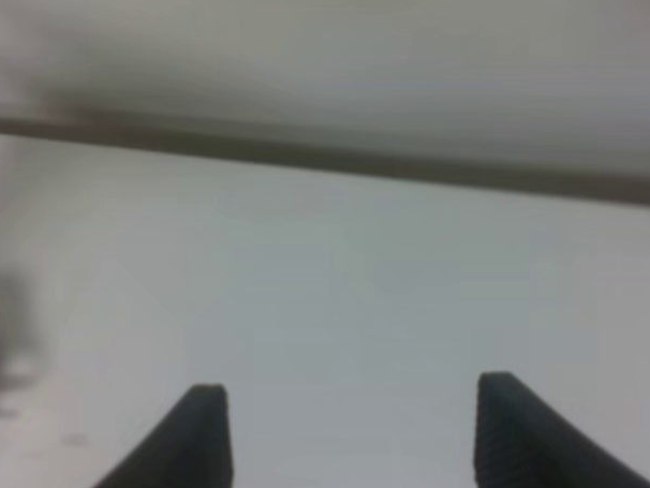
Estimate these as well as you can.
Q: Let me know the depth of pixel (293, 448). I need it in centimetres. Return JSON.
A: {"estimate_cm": 36.5}
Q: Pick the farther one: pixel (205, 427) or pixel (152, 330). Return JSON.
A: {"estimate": "pixel (152, 330)"}
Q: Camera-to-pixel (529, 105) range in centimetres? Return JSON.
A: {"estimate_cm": 35.0}
